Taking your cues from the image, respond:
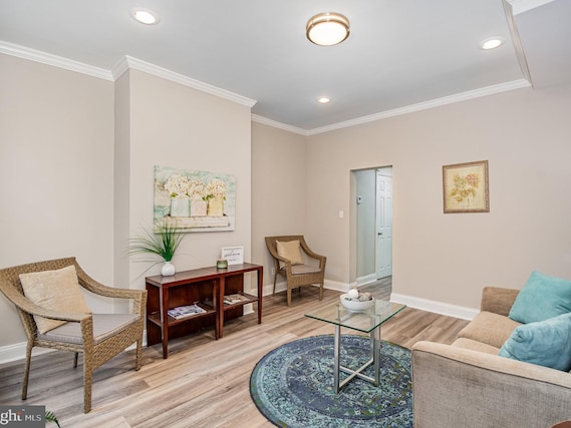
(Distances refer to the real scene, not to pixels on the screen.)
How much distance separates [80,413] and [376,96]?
4101mm

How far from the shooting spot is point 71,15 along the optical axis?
7.62 ft

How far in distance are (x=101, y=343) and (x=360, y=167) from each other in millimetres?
3885

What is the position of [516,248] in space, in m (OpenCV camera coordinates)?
(2.59, 0.38, 3.30)

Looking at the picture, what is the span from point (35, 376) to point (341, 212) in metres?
4.03

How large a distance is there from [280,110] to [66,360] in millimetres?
3712

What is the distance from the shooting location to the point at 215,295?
10.3ft

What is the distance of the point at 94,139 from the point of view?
315 cm

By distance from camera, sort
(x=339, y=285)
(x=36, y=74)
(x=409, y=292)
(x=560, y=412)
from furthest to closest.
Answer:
(x=339, y=285) > (x=409, y=292) > (x=36, y=74) > (x=560, y=412)

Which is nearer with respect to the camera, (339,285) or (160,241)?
(160,241)

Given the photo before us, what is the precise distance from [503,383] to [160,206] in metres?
3.01

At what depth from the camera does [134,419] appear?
193 centimetres

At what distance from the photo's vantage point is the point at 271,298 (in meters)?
4.58

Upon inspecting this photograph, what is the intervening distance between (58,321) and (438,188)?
163 inches

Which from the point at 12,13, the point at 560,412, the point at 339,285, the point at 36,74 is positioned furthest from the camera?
the point at 339,285

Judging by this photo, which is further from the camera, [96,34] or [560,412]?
[96,34]

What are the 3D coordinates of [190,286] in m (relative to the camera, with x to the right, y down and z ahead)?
(-1.03, 0.78, 3.33)

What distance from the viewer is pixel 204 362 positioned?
8.72ft

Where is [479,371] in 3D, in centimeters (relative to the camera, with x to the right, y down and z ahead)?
(82, 66, 125)

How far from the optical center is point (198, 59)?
9.67 ft

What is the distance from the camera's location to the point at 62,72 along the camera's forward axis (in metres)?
2.98

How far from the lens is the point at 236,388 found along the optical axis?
2.25 m

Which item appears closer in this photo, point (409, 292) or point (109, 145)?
point (109, 145)
